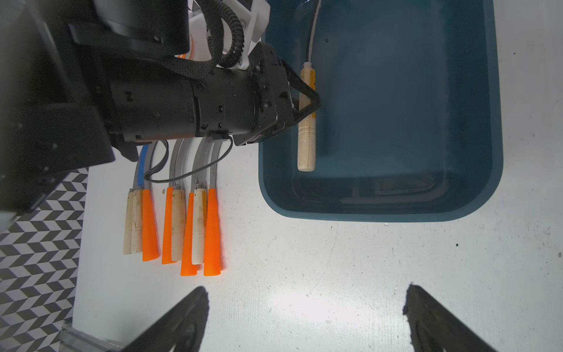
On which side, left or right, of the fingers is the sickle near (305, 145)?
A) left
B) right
B
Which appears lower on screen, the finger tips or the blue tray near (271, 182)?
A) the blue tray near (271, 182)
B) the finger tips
B
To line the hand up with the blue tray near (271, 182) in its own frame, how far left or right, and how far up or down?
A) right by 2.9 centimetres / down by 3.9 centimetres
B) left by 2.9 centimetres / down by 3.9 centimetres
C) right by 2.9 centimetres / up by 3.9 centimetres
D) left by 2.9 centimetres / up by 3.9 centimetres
B
